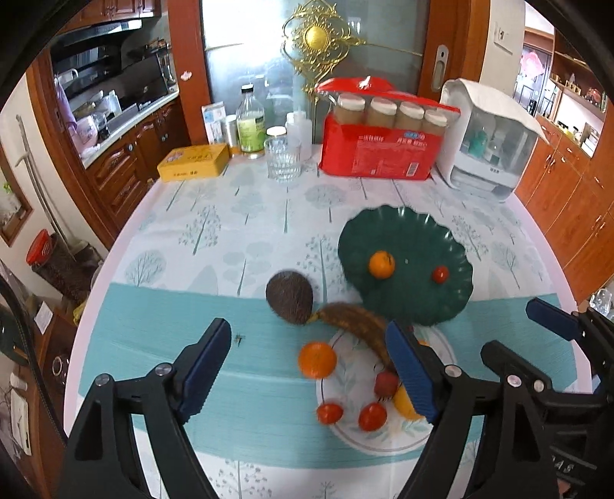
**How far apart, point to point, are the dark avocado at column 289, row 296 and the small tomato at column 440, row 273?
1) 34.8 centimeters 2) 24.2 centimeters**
2

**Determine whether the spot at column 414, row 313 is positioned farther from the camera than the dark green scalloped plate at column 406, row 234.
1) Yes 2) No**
2

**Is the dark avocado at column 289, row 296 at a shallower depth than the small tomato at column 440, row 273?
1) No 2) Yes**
2

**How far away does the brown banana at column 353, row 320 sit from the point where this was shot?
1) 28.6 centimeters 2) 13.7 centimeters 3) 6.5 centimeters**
1

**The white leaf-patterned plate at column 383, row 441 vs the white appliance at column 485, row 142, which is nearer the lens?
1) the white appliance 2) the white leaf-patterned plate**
2

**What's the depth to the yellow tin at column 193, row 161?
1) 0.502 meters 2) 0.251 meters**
1

